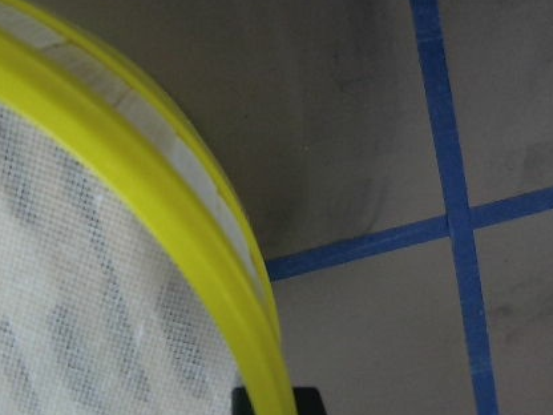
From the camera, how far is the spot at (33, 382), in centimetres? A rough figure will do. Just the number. 18
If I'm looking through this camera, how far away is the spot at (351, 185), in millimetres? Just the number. 252
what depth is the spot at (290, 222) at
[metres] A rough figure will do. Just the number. 0.25
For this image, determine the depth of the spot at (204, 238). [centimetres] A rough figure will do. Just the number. 12
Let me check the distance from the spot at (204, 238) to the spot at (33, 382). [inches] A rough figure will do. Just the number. 4
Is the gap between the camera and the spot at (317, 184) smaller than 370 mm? yes
